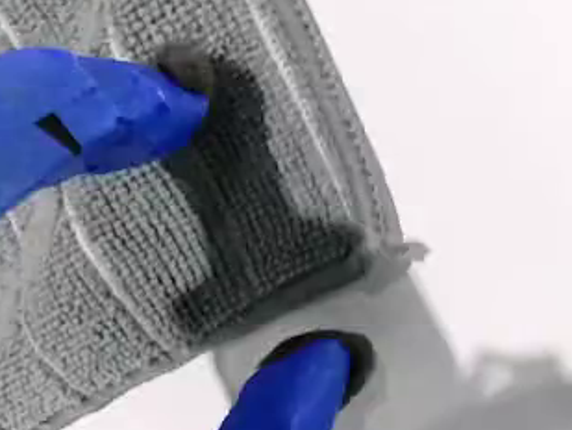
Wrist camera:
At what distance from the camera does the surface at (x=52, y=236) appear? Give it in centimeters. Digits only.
18.1
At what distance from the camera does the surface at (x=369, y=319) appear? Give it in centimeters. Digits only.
15.5
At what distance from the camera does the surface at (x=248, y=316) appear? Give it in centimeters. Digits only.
16.5
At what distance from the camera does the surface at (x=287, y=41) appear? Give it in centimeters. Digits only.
15.2
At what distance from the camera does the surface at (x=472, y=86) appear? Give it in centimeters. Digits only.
13.6
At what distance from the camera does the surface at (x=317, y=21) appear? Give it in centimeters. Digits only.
15.0
